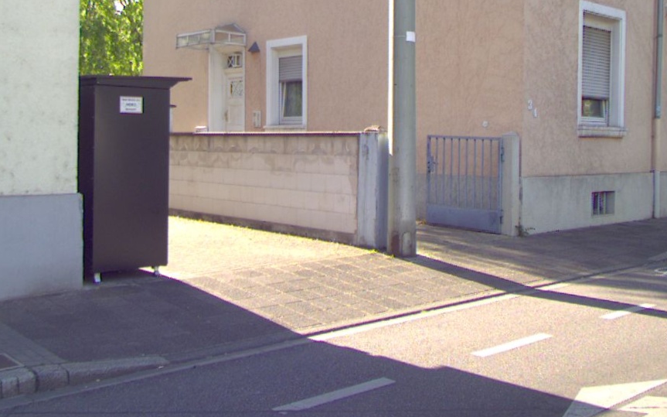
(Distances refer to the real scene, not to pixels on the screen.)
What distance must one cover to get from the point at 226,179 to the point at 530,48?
17.2ft

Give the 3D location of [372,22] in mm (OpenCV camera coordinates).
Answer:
(724, -3386, 14464)

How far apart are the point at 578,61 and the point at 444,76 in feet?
7.36

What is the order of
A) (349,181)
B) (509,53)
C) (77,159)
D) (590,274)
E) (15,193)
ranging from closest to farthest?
(15,193), (77,159), (590,274), (349,181), (509,53)

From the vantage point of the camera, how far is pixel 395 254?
957cm

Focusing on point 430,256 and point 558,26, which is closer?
point 430,256

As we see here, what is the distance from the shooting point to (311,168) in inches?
428

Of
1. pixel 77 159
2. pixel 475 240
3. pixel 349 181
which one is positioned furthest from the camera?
pixel 475 240

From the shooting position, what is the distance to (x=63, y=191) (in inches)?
272

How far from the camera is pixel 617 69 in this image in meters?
14.7

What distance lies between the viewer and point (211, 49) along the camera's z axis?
715 inches

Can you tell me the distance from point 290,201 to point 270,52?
6322mm

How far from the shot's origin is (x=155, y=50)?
1995 cm

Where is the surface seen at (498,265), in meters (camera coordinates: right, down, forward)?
(1.97, 0.66, 9.58)

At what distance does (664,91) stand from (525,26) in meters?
4.78

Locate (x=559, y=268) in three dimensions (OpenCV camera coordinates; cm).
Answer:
(276, 69, 979)

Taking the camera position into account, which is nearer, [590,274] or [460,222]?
[590,274]

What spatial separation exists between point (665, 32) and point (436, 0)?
505 cm

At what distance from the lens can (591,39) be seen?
1402 centimetres

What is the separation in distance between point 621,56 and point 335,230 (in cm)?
736

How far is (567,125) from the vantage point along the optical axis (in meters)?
13.2

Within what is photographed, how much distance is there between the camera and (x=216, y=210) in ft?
41.2

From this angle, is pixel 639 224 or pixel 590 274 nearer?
pixel 590 274
